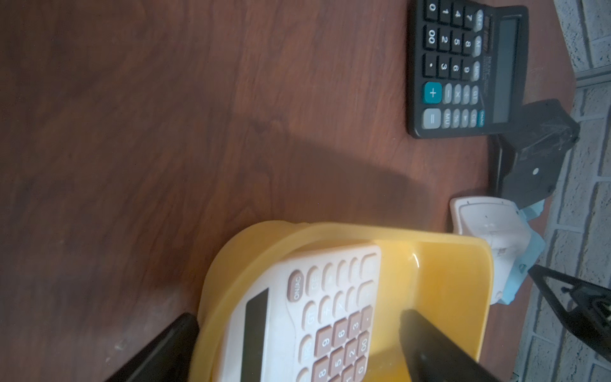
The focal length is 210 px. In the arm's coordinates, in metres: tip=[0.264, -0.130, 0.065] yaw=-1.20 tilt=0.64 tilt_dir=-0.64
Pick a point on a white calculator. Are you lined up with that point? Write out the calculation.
White calculator: at (298, 330)
Spot straight below the gripper: (288, 303)
Gap right in the picture ≈ 0.006 m
Gap up in the picture ≈ -0.017 m
Picture right, in the arm's axes = (cos(yaw), sin(yaw)) = (cos(-1.20), sin(-1.20)) = (0.362, -0.932)
Picture up, in the arm's axes = (-sin(yaw), cos(yaw)) = (0.932, 0.362)
Move = gap right × picture right + gap up × picture up = 0.006 × (0.362, -0.932) + (-0.017) × (0.932, 0.362) = (-0.014, -0.012) m
New position = tip + move = (0.264, -0.130) + (-0.014, -0.012) = (0.250, -0.142) m
Length of the move = √((-0.014)² + (-0.012)²) = 0.018 m
Lined up (within 0.02 m)? 0.018 < 0.02, so yes
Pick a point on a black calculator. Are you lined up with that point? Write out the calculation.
Black calculator: at (467, 40)
Spot straight below the gripper: (288, 303)
Gap right in the picture ≈ 0.205 m
Gap up in the picture ≈ 0.170 m
Picture right, in the arm's axes = (cos(yaw), sin(yaw)) = (cos(-1.20), sin(-1.20)) = (0.362, -0.932)
Picture up, in the arm's axes = (-sin(yaw), cos(yaw)) = (0.932, 0.362)
Move = gap right × picture right + gap up × picture up = 0.205 × (0.362, -0.932) + 0.170 × (0.932, 0.362) = (0.233, -0.130) m
New position = tip + move = (0.264, -0.130) + (0.233, -0.130) = (0.497, -0.260) m
Length of the move = √(0.233² + (-0.130)²) = 0.267 m
Lined up (within 0.02 m)? 0.267 ≥ 0.02, so no
